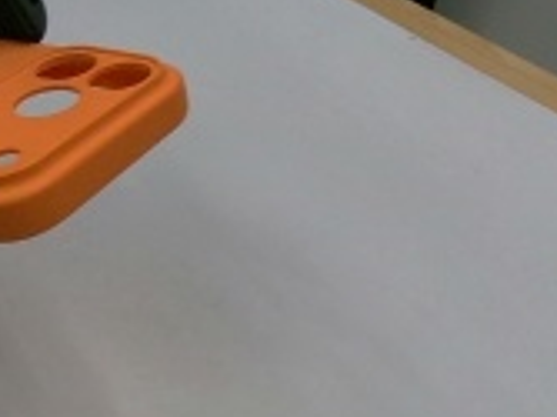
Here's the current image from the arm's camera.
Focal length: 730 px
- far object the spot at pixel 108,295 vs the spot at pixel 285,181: spot at pixel 285,181
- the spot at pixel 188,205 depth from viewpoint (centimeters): 36.8
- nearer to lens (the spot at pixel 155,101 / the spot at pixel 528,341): spot at pixel 155,101
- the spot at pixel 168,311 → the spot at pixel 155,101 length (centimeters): 13.6
